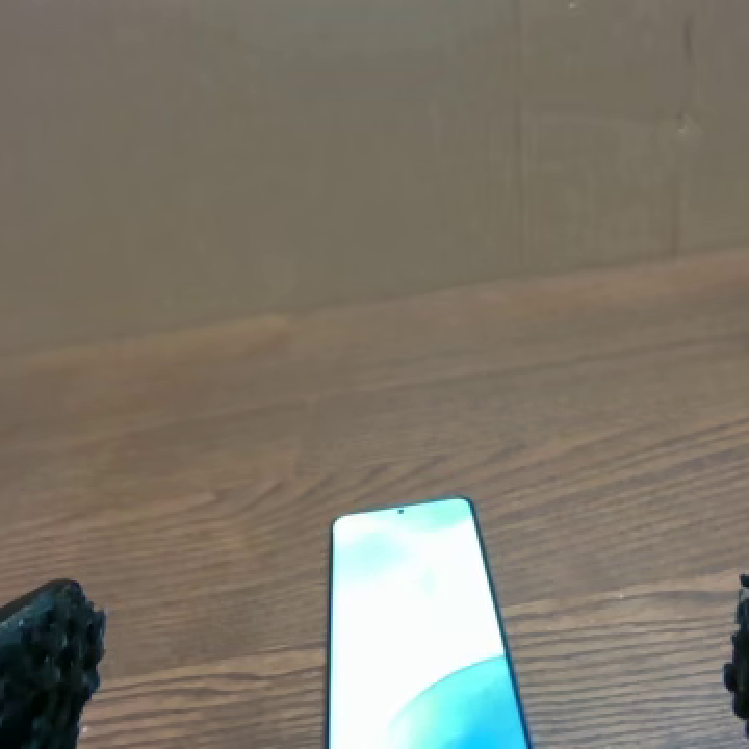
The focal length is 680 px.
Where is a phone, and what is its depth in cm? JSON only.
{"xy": [423, 679], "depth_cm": 26.7}
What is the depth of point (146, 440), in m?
0.460
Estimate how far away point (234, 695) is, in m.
0.280
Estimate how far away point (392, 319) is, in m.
0.584
